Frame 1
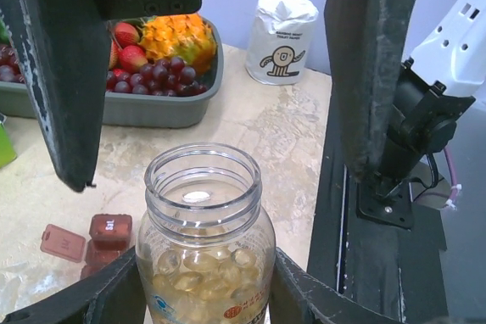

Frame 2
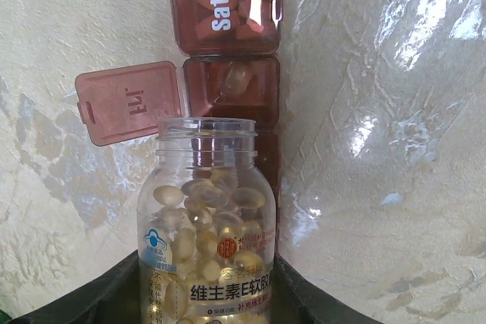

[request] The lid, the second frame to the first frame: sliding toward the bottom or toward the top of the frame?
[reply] Toward the bottom.
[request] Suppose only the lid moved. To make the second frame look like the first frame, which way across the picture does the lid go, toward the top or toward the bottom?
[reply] Toward the bottom.
